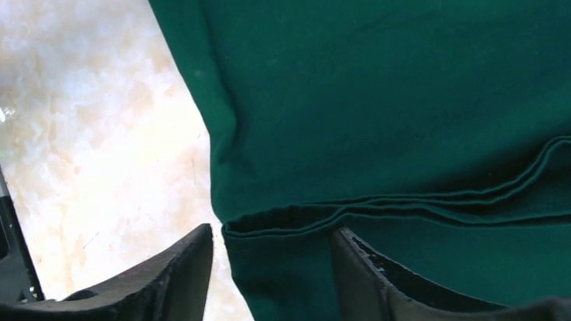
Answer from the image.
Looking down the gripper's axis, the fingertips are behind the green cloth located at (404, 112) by 6.3 centimeters.
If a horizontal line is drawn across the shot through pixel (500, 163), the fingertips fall below it.
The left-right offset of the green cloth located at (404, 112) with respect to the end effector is 7.0 centimeters to the right.
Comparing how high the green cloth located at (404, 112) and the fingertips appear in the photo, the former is higher.
